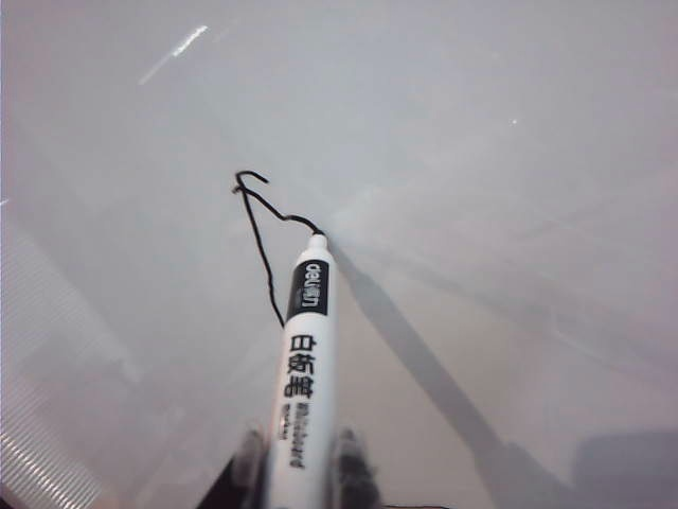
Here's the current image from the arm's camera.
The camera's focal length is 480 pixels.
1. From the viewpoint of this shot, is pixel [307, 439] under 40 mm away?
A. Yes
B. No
B. No
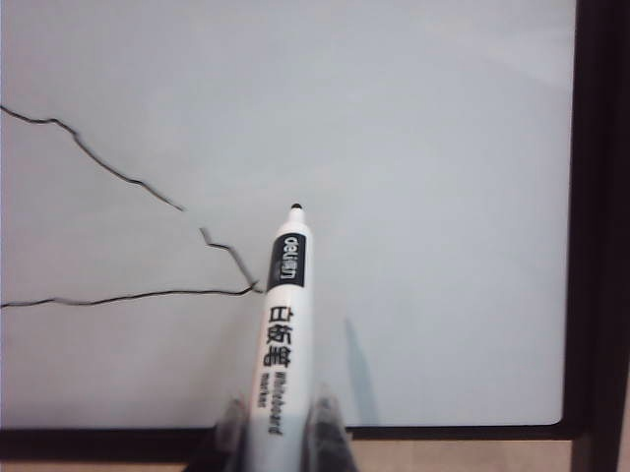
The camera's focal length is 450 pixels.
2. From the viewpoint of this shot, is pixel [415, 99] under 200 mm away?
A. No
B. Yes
A. No
